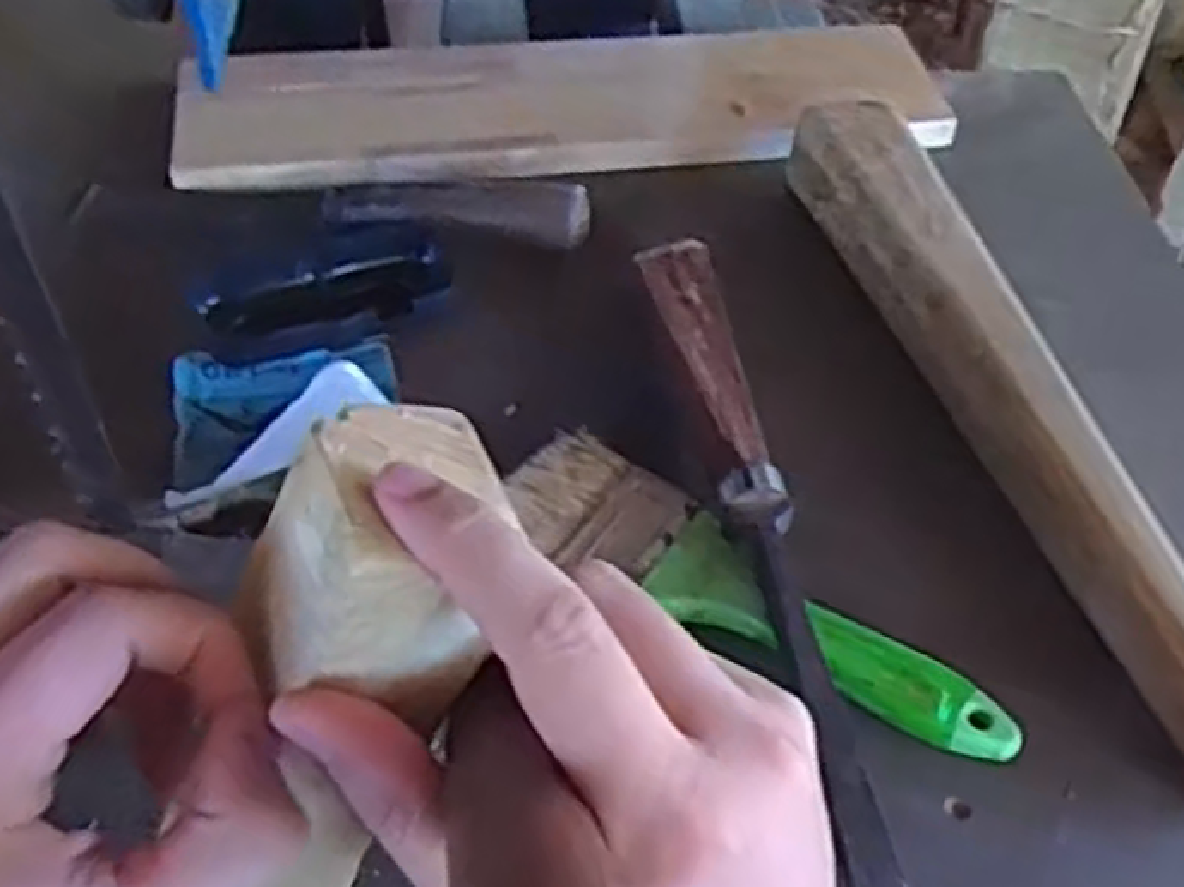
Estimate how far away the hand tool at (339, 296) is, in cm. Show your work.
Edges: (203, 319), (448, 272)
True span parallel to the image plane ≈ 10.9 cm
Span in the image = sqrt((448 - 203)^2 + (319 - 272)^2) = 249 px
Focal length ≈ 1250 px
Distance from the camera = focal length * true span / span in the image = 1250 * 10.9 / 249 = 54.7 cm
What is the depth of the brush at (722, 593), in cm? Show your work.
Edges: (526, 459), (1010, 763)
True span parallel to the image plane ≈ 20.3 cm
Span in the image = sqrt((1010 - 526)^2 + (763 - 459)^2) = 572 px
Distance from the camera = focal length * true span / span in the image = 1250 * 20.3 / 572 = 44.4 cm
